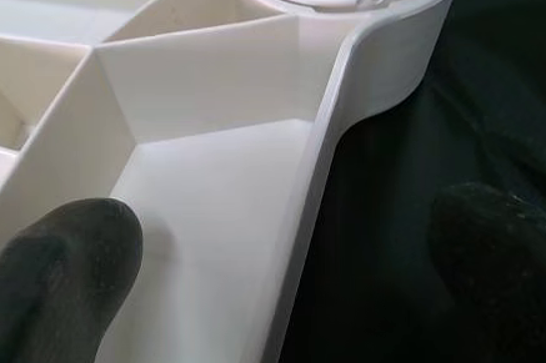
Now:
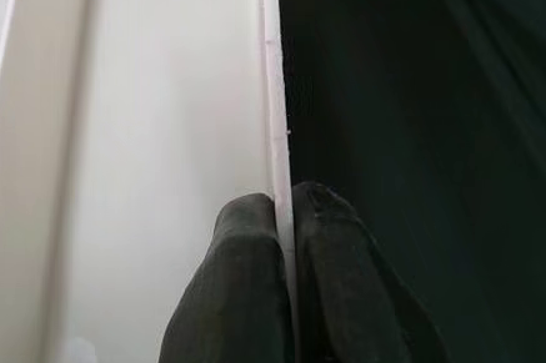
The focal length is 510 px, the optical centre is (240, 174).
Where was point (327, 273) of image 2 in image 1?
on the gripper
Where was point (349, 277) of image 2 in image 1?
on the gripper
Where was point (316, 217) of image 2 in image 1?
on the gripper
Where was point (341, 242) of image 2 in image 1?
on the gripper
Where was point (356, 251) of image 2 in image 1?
on the gripper
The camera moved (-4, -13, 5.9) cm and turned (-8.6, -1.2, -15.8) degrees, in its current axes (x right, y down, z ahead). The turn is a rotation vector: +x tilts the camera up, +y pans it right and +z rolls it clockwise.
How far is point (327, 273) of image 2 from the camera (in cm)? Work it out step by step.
In image 1: it moves with the camera, so can't triangulate
Depth by eye ≈ 6.6 cm
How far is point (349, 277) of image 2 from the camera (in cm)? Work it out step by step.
In image 1: it moves with the camera, so can't triangulate
Depth by eye ≈ 6.5 cm
